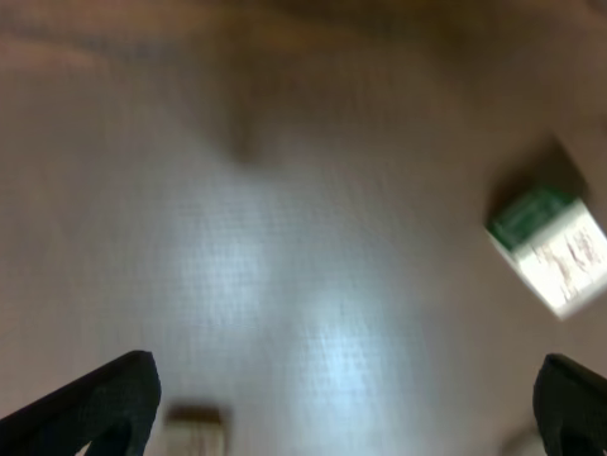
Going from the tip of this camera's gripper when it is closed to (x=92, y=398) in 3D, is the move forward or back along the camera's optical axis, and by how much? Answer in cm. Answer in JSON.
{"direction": "back", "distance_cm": 1.9}

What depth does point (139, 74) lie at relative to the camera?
14.5 cm

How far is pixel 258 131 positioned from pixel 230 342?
0.090 meters

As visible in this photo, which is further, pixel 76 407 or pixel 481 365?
pixel 481 365

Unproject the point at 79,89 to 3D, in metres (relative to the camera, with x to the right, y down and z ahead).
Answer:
(-0.076, -0.047, 0.147)

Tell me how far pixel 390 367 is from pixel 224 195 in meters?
0.105

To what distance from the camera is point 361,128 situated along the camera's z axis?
14.8 cm

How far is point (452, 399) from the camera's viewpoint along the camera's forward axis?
18.8cm

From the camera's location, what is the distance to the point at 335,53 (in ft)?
0.460

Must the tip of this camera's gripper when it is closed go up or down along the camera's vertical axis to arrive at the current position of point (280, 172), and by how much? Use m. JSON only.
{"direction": "up", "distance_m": 0.054}

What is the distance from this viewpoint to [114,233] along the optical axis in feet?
0.540

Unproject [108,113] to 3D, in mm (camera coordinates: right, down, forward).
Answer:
(-68, -40, 150)

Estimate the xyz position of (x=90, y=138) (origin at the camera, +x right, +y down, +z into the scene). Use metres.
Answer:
(-0.075, -0.032, 0.153)

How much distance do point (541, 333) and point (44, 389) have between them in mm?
222

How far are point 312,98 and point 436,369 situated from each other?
0.130 meters

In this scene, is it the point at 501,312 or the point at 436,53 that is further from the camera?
the point at 501,312

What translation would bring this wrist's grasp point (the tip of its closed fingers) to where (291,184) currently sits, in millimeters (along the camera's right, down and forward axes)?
(-13, -50, 61)

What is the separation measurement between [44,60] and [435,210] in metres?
0.147

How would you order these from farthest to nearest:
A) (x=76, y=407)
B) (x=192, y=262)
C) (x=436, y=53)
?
(x=192, y=262) → (x=436, y=53) → (x=76, y=407)

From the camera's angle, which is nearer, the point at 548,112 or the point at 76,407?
the point at 76,407

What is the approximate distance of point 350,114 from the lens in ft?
0.481

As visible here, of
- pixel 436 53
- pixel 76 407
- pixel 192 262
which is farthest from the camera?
pixel 192 262

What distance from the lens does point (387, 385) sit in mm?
186

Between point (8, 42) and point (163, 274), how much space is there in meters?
0.093

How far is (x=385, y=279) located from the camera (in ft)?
0.551

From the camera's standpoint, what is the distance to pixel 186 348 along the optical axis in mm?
182

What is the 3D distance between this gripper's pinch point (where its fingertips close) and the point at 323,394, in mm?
103
